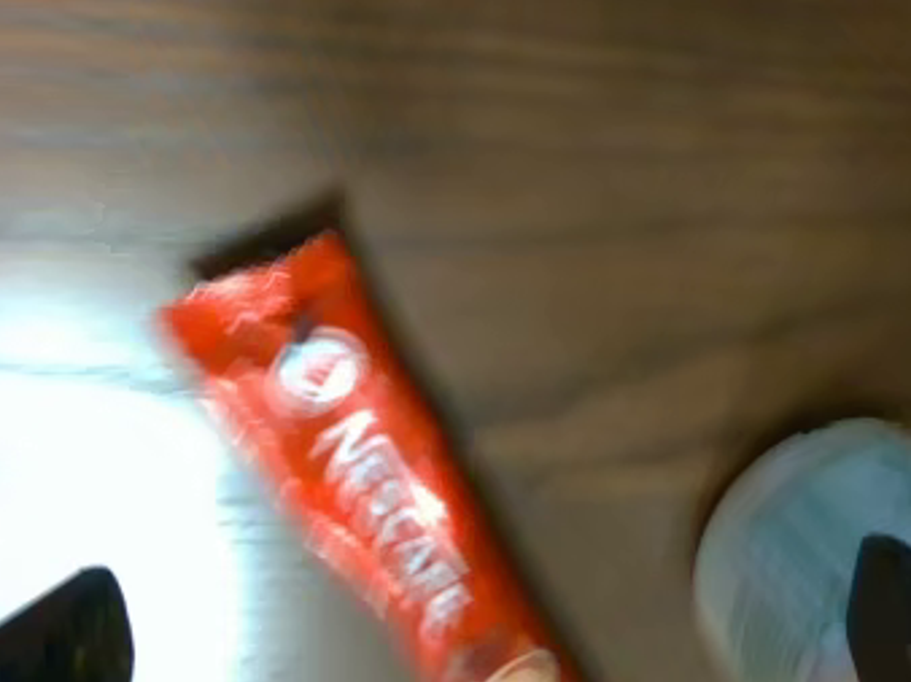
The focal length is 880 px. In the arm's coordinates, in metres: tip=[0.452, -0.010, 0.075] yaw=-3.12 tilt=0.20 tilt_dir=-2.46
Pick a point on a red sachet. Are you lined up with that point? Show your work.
Red sachet: at (394, 510)
Spot straight below the gripper: (406, 369)
Offset right in the picture: about -0.004 m
Offset up in the picture: about -0.026 m
Picture right, in the arm's axes = (cos(yaw), sin(yaw)) = (cos(-3.12), sin(-3.12)) = (-1.000, -0.022)
Picture up, in the arm's axes = (-sin(yaw), cos(yaw)) = (0.022, -1.000)
Move = offset right * picture right + offset up * picture up = -0.004 * (-1.000, -0.022) + (-0.026) * (0.022, -1.000) = (0.003, 0.026) m
Target = tip + move = (0.452, -0.010) + (0.003, 0.026) = (0.455, 0.016) m
Length of the move = sqrt(0.003^2 + 0.026^2) = 0.026 m
Lined up (within 0.02 m)? 0.026 >= 0.02, so no
